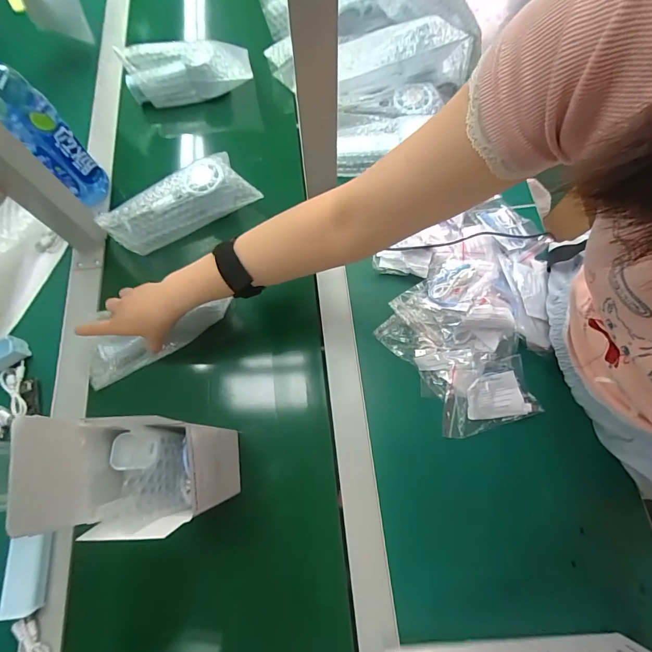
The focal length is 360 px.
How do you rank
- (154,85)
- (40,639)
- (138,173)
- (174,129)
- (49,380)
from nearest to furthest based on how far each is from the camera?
(40,639), (49,380), (154,85), (174,129), (138,173)

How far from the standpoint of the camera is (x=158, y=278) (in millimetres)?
606

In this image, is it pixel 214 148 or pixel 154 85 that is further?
pixel 214 148

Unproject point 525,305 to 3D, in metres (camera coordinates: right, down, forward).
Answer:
(0.257, -0.027, 0.470)

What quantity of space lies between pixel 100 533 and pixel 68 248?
42.9 cm

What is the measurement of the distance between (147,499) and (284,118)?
0.654m

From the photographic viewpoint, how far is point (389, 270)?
1.616 feet

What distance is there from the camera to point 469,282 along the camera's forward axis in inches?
18.49

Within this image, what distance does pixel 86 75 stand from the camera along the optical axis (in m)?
0.664

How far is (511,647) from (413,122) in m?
0.628

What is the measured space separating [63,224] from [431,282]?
478mm

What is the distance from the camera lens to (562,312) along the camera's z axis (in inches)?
16.44

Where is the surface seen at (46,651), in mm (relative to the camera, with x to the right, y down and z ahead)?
(-285, 332, 371)

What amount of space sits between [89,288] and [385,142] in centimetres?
47.1

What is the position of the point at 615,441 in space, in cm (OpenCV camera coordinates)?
(31.8, 12.7, 39.9)

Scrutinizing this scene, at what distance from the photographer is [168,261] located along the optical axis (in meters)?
0.591

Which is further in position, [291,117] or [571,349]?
[291,117]

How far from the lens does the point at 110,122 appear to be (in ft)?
2.301

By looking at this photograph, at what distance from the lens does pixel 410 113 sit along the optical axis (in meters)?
0.525

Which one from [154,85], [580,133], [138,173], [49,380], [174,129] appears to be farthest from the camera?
[138,173]

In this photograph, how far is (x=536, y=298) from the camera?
47.0 cm

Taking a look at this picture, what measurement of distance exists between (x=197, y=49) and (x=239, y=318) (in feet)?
1.400

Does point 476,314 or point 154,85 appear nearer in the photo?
point 476,314
